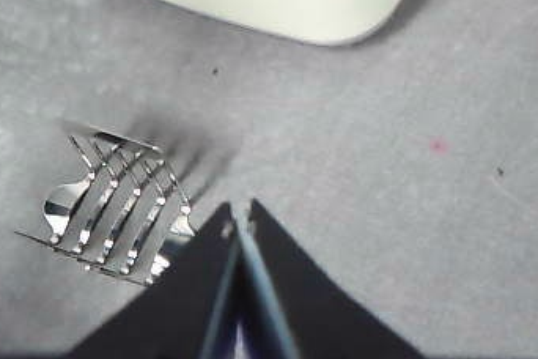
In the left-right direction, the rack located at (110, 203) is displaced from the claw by 8.4 centimetres left.
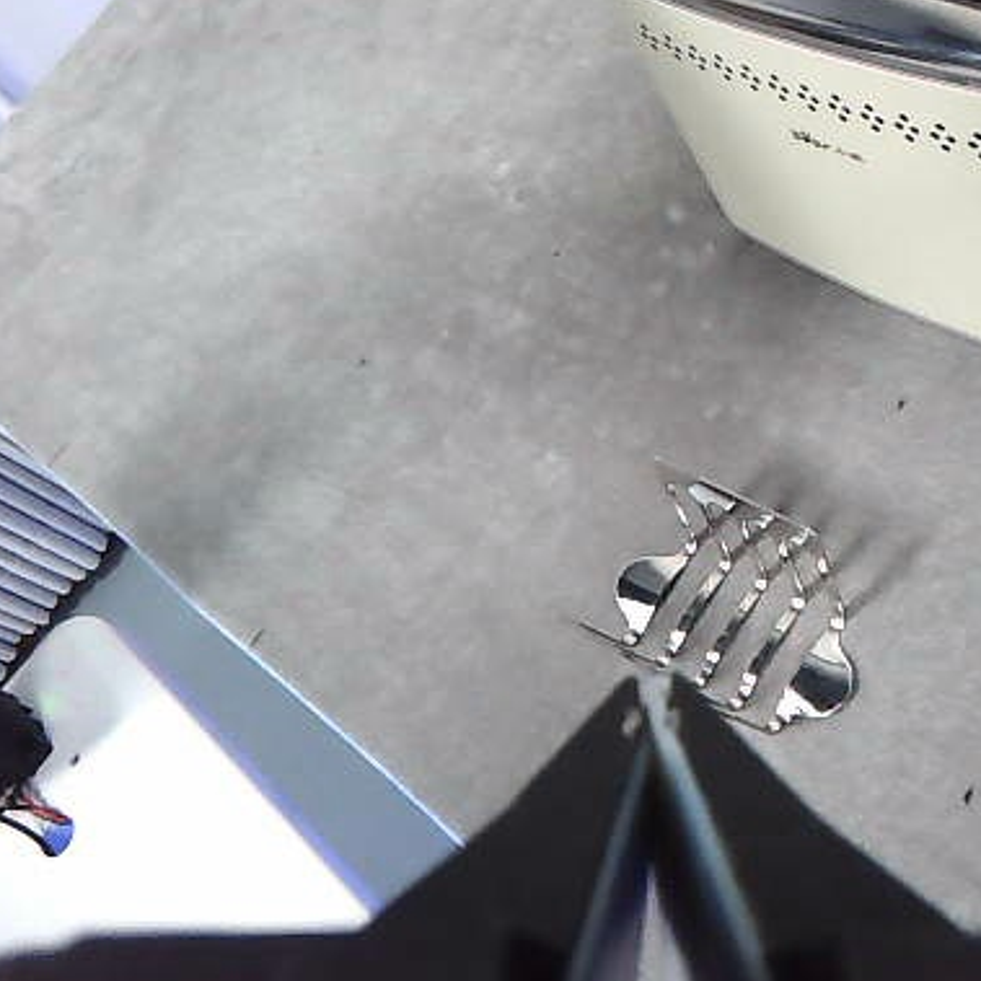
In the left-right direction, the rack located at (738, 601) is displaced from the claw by 3.4 centimetres right.
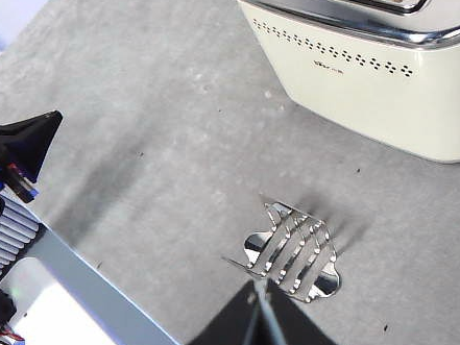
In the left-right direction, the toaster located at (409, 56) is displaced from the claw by 10.3 centimetres right.
